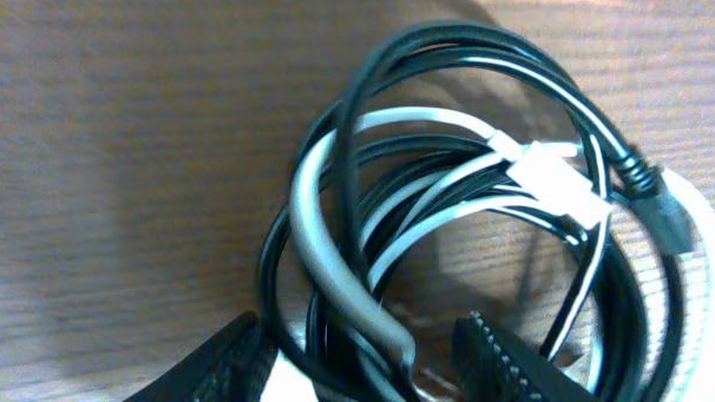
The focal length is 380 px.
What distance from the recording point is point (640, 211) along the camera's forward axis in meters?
0.106

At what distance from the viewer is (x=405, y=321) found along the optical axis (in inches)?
4.43

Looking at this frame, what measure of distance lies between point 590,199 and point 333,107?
0.070m

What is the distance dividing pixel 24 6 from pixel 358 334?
10.0 cm

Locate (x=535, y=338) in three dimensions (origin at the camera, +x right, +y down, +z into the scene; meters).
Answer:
(0.059, 0.046, 0.125)

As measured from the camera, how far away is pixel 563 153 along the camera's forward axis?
108 millimetres

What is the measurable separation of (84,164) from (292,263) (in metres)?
0.053

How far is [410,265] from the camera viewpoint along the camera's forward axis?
11.1 cm

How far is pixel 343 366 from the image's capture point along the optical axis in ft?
0.306

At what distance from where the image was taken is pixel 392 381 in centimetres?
9.1

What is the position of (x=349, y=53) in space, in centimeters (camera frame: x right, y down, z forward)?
(-0.2, -3.8, 10.0)

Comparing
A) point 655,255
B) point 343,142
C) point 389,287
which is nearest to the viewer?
point 343,142

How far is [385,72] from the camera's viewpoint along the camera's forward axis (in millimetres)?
91

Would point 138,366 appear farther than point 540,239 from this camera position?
No

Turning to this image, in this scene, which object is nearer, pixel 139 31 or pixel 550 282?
pixel 139 31

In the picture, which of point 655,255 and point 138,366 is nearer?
point 138,366

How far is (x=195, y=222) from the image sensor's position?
96 millimetres

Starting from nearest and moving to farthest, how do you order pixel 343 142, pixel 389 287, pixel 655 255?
pixel 343 142 → pixel 389 287 → pixel 655 255

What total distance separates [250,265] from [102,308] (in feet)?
0.117

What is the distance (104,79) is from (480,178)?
9.2cm

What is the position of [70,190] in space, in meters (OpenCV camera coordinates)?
(-0.066, -0.002, 0.088)

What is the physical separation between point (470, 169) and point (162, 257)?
3.12 inches

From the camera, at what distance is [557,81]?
0.096 meters
